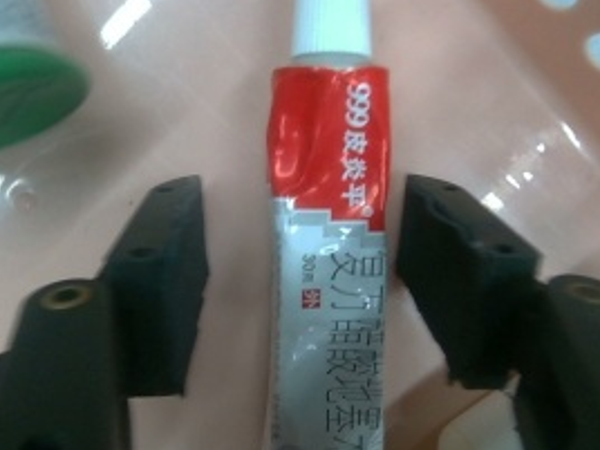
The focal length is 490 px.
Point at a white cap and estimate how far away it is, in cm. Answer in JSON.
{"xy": [332, 19], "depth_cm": 8.5}
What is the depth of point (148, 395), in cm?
7.7
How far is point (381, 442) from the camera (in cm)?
8.8
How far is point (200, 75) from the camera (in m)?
0.101
